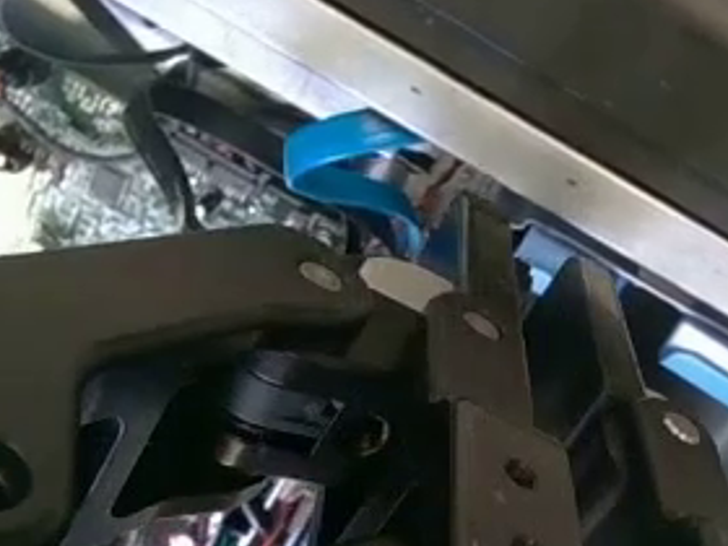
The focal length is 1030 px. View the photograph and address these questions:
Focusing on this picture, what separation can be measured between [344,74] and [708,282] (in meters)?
0.07

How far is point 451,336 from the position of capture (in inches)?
4.50

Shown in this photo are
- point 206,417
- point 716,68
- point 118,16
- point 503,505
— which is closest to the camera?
point 503,505

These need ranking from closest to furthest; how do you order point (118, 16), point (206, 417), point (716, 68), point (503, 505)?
point (503, 505), point (206, 417), point (716, 68), point (118, 16)

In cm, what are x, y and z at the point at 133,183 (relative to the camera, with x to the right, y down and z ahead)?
(-7.6, -3.0, 35.6)

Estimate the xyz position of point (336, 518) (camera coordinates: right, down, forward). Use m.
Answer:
(-0.003, 0.027, 0.112)

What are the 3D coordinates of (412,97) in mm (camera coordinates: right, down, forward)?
(8, -27, 162)

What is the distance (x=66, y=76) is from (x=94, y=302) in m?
0.27

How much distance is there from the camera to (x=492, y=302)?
0.412 ft

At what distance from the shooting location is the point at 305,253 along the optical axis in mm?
117

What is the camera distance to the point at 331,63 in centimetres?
16.3

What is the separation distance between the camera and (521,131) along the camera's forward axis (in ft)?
0.52

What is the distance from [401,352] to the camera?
0.375 feet

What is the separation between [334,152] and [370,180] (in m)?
0.05

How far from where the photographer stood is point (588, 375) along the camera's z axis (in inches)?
5.12

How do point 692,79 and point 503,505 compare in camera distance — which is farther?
point 692,79

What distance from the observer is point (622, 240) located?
0.16 meters

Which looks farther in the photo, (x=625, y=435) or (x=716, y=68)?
(x=716, y=68)

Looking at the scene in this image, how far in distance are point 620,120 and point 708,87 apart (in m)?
0.01

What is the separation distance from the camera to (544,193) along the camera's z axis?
16.2 cm

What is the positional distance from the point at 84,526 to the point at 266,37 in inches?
3.65

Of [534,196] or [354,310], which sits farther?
[534,196]

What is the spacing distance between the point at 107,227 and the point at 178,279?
0.900 feet
